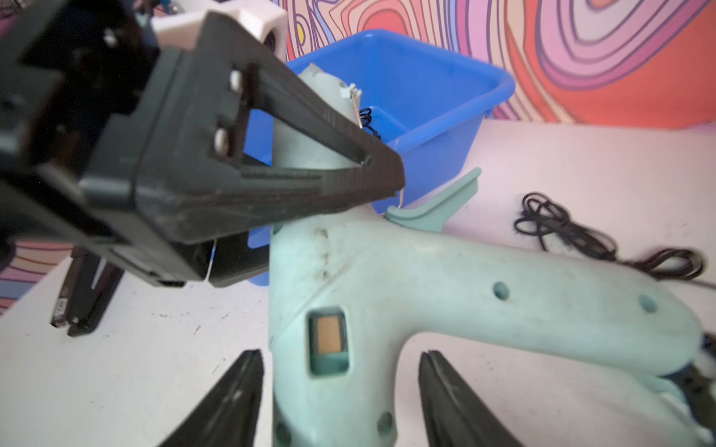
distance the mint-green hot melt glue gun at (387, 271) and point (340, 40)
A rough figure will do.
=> 49 cm
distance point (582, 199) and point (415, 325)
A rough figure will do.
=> 37 cm
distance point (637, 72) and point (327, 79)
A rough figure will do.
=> 52 cm
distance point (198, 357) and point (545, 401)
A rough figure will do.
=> 34 cm
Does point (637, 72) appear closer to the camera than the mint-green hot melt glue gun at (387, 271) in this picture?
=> No
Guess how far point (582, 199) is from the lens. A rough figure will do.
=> 32 cm
